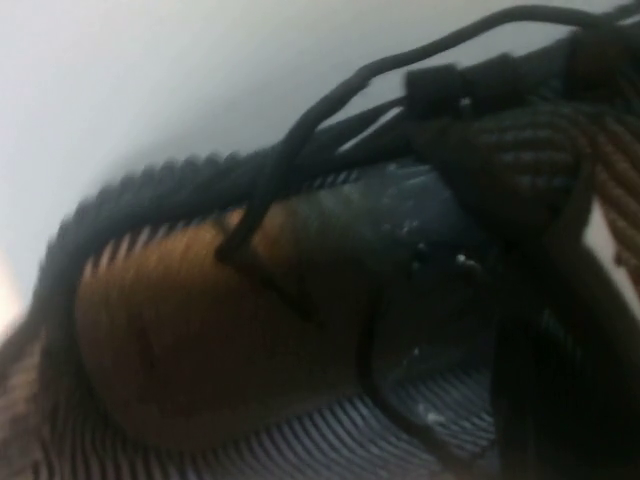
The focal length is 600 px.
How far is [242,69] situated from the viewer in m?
0.176

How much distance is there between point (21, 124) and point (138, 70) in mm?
38

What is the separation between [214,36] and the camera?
17.4cm

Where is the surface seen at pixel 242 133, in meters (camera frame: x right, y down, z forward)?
(-0.021, -0.034, 0.179)

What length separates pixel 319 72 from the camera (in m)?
0.176

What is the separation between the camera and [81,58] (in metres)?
0.174

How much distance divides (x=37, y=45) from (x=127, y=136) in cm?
3.5

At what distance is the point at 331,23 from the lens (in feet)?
0.569

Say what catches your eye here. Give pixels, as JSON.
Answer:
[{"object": "loose shoe", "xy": [201, 320]}]

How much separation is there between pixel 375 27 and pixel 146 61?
0.218ft

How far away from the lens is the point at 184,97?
0.177 m

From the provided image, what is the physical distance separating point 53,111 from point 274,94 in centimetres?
6.5

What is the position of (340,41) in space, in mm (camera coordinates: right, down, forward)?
(8, -59, 174)

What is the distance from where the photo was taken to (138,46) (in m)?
0.174

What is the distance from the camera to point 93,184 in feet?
0.592
